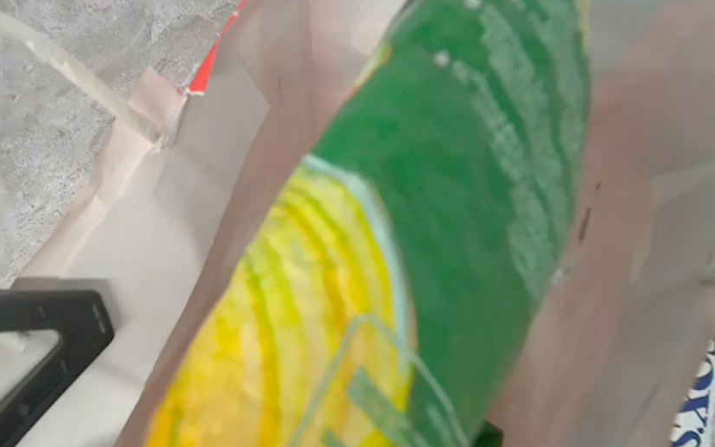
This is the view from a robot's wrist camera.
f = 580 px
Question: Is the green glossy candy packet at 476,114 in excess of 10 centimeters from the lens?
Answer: No.

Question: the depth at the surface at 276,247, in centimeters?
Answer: 6.8 centimeters.

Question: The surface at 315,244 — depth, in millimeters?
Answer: 68 millimeters.

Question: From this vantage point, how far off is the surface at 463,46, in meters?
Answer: 0.081 meters.

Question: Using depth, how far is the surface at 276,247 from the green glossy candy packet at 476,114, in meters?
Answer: 0.031 meters.

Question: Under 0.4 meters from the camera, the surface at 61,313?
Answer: Yes.

